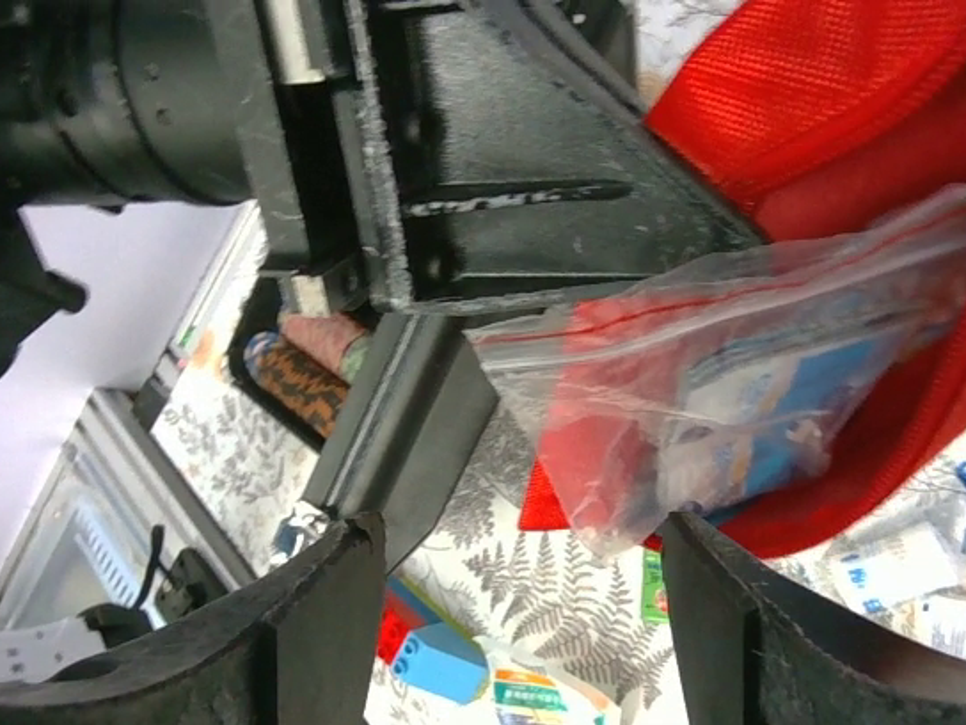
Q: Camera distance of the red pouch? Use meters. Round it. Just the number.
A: 0.12
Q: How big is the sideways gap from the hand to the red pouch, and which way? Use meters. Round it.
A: 0.05 to the right
